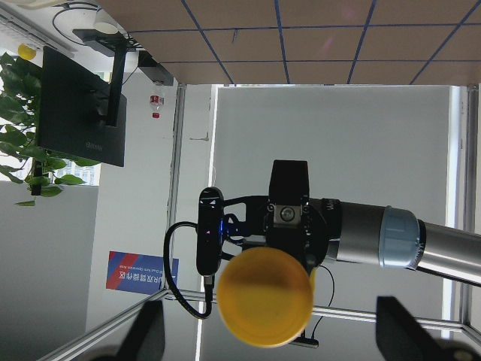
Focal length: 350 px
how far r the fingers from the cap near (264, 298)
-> 0.9cm
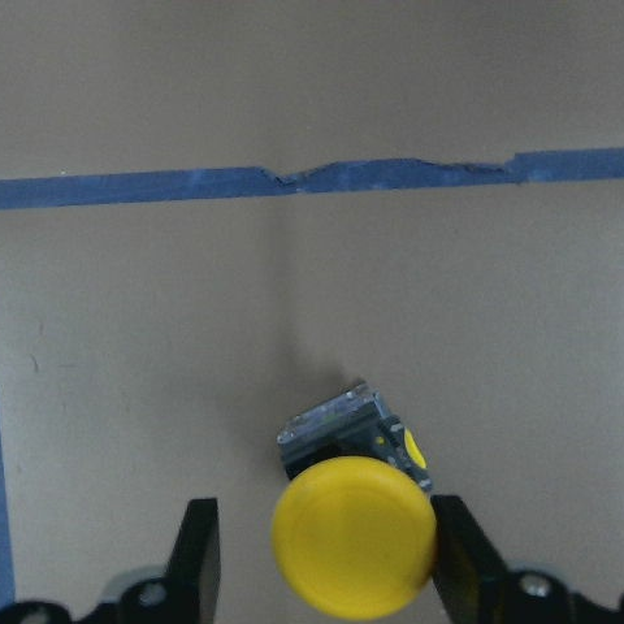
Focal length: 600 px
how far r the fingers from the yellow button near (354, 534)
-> 1.4cm
